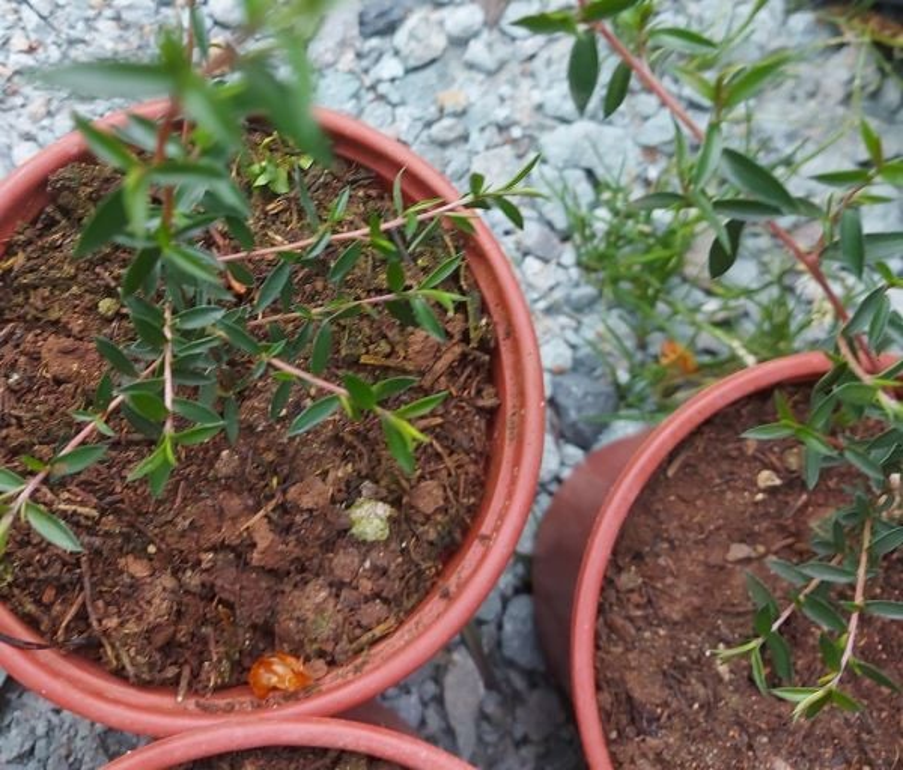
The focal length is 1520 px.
narrower than 20 mm, the green leaf at (110,78)? Return JSON.
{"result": true}
Need to know how long the green leaf at (110,78) is before moving on. (in mm) Return JSON.
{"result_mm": 29}
Which one is farther, camera-wise: the green leaf at (110,78) or the orange fallen leaf at (277,674)? Return JSON.
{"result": "orange fallen leaf"}
Edge to edge, how wide is the small twig at (358,232) (mm)? Return JSON.
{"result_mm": 2}
If you measured the orange fallen leaf at (277,674) with a tape, what would you get along its longest side (mm)? Return JSON.
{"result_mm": 18}
farther from camera: the white stone at (420,39) or the reddish stem at (700,136)? Return JSON.
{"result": "white stone"}
